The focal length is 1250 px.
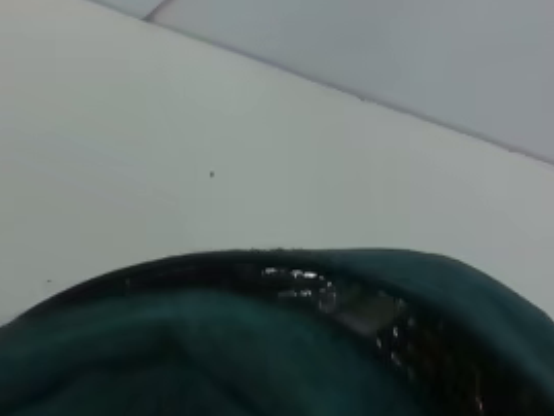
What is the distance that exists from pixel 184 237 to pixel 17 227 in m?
0.08

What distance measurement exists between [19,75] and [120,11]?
0.248ft

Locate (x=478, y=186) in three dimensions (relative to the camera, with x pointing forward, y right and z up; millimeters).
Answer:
(665, 102, 10)

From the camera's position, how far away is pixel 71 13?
484mm

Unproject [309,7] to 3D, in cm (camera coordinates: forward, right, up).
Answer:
(53.9, 1.3, 8.3)

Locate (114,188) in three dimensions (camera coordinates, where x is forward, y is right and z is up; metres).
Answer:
(0.456, -0.059, 0.007)

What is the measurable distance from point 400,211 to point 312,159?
2.35 inches

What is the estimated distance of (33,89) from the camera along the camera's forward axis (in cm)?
44.8

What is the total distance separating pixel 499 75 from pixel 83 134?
0.819 feet

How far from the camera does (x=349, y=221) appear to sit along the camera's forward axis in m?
0.56

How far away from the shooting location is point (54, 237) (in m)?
0.42

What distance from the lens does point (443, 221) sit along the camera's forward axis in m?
0.62

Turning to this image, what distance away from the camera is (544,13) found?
0.59 metres

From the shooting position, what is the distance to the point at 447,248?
2.019 feet

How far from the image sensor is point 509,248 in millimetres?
660

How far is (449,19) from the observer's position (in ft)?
1.89

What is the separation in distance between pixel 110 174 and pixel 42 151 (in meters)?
0.03
